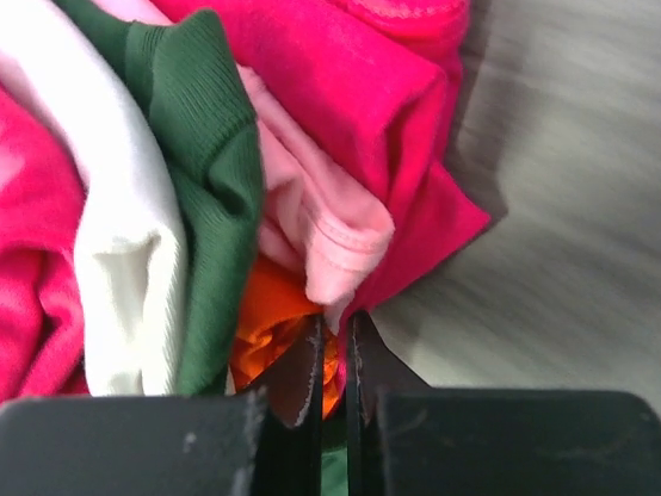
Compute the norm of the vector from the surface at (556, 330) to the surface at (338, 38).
About 8.2 centimetres
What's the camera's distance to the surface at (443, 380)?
About 13.8 centimetres
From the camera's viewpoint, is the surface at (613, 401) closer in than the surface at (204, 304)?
Yes
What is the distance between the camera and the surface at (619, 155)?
About 8.8 centimetres
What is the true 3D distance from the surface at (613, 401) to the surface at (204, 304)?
About 7.8 centimetres
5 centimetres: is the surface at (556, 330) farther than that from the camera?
Yes
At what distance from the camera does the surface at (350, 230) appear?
About 10.1 centimetres
